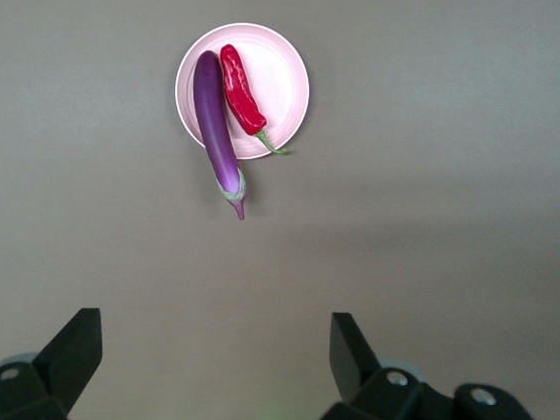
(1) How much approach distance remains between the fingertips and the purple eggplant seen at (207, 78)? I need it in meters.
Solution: It's 0.403 m.
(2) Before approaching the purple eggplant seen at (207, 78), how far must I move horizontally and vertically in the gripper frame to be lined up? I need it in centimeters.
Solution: It's 3.7 cm left and 18.2 cm up.
